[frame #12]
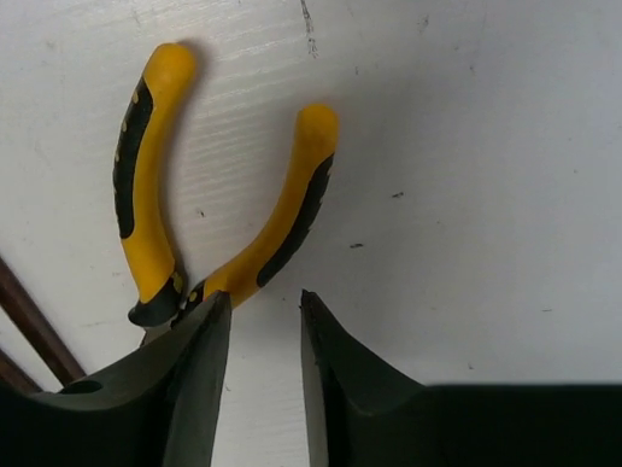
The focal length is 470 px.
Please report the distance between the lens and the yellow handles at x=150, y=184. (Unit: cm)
approximately 13.3 centimeters
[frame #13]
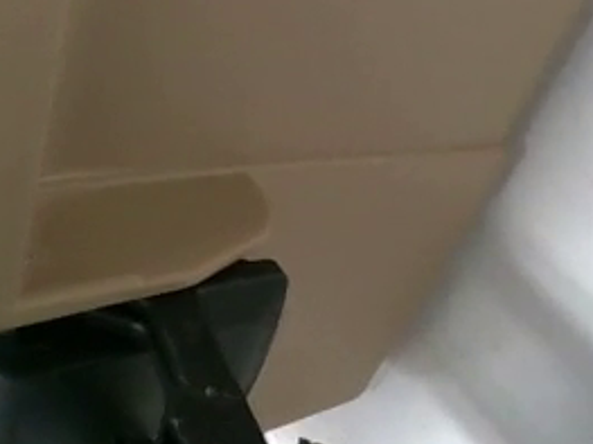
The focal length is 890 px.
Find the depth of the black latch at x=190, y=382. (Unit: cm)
approximately 14.3 centimeters
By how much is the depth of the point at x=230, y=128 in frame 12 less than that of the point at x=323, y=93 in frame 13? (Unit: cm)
3.9 centimeters
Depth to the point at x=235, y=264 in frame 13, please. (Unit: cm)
approximately 17.3 centimeters
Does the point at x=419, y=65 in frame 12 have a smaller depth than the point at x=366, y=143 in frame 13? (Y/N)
Y
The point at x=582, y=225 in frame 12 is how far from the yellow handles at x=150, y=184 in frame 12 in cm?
approximately 13.3 centimeters
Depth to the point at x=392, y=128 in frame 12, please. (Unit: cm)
approximately 13.6 centimeters
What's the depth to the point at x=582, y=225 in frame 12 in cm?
approximately 15.2 centimeters
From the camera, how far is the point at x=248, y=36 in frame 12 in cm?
approximately 12.2 centimeters
